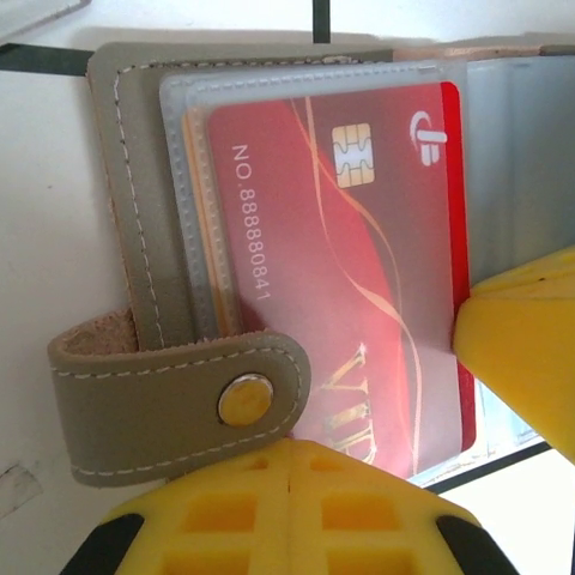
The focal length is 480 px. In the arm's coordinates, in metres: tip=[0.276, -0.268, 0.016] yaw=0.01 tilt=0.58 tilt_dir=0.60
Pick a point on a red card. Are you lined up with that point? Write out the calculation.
Red card: pixel (321, 276)
Going straight down, the gripper lands at: (272, 446)
Gap right in the picture ≈ 0.005 m
Gap up in the picture ≈ 0.037 m
Picture right, in the arm's axes = (cos(yaw), sin(yaw)) = (cos(0.01), sin(0.01)) = (1.000, 0.010)
Picture up, in the arm's axes = (-sin(yaw), cos(yaw)) = (-0.010, 1.000)
Move = gap right × picture right + gap up × picture up = 0.005 × (1.000, 0.010) + 0.037 × (-0.010, 1.000) = (0.005, 0.037) m
Goal = tip + move = (0.276, -0.268) + (0.005, 0.037) = (0.281, -0.231) m
Distance to move = √(0.005² + 0.037²) = 0.037 m
Lined up (within 0.02 m)? 0.037 ≥ 0.02, so no
